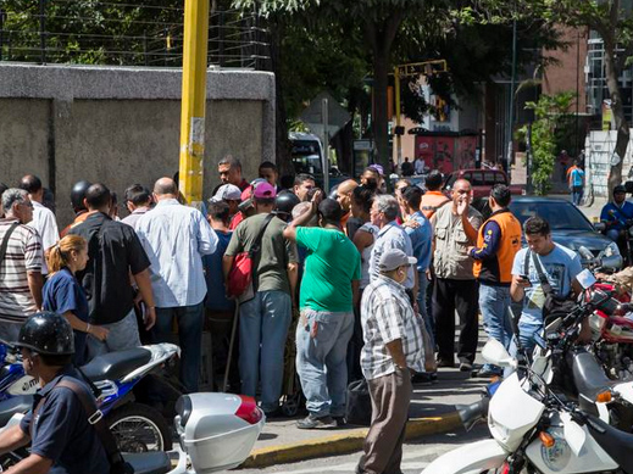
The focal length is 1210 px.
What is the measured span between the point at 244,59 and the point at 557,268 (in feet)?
23.0

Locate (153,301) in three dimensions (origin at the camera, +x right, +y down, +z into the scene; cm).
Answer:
(-129, 51, 953)

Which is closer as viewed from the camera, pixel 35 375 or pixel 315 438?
pixel 35 375

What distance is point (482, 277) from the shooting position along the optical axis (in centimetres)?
1212

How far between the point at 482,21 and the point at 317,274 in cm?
3272

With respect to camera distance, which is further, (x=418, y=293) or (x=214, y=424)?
(x=418, y=293)

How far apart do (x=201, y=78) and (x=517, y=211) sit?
9.85 meters

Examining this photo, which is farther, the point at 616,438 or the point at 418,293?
the point at 418,293

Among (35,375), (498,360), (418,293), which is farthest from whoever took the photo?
(418,293)

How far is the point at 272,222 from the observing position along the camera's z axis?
10.2m

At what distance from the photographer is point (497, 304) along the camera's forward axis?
478 inches

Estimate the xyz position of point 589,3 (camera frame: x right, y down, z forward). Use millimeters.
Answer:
(9073, -7778, 40139)

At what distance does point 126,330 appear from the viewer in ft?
30.6

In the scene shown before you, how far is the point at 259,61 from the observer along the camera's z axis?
16.7 metres

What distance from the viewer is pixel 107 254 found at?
9171mm

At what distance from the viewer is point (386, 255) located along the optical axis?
792 centimetres

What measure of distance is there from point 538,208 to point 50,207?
984 cm

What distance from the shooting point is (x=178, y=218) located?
9.76 metres

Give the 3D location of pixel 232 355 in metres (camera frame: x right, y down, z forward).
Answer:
(-0.73, 1.03, 10.53)

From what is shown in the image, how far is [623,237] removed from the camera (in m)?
19.8

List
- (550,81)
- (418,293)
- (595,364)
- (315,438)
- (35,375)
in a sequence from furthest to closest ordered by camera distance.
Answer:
(550,81) → (418,293) → (315,438) → (595,364) → (35,375)

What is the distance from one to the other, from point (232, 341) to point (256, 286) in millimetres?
576

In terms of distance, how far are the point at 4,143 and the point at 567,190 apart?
4769 cm
